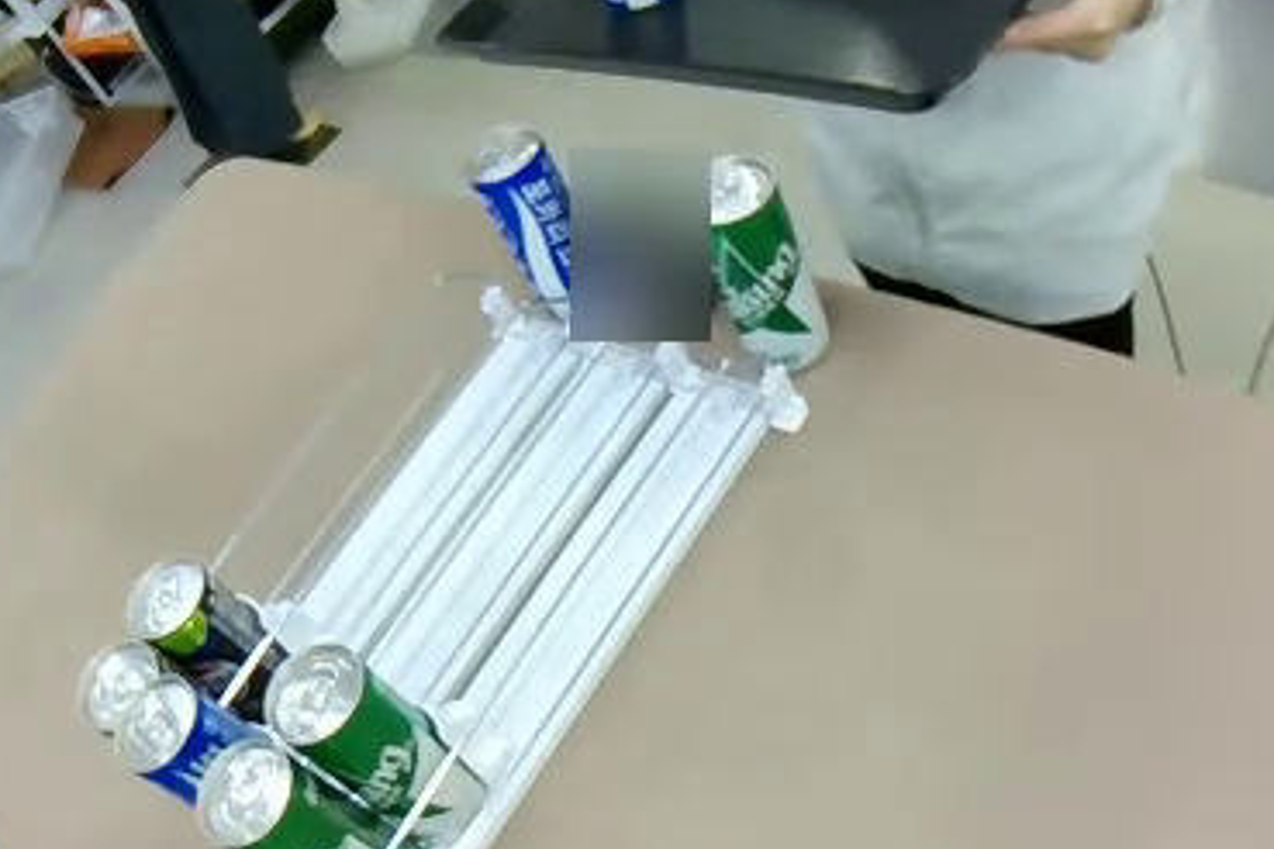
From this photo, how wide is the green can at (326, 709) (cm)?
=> 4.8 centimetres
